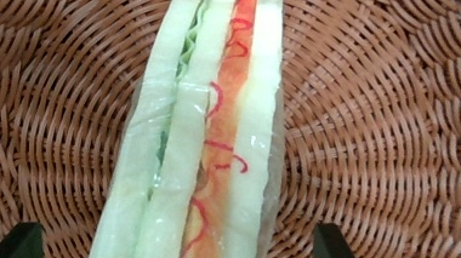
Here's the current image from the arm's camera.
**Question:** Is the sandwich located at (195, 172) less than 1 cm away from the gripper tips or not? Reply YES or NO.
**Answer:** NO.

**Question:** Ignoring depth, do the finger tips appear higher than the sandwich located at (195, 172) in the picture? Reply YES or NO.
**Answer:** NO.

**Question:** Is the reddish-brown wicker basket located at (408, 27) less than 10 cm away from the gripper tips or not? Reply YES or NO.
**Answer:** NO.

